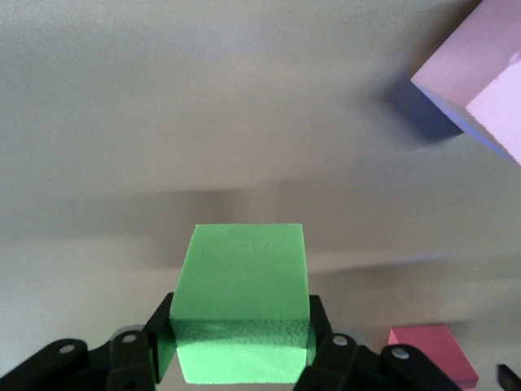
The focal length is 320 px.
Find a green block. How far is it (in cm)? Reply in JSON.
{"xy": [239, 311], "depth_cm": 13.3}
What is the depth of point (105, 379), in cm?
10.2
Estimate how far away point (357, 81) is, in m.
0.194
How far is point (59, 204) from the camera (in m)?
0.238
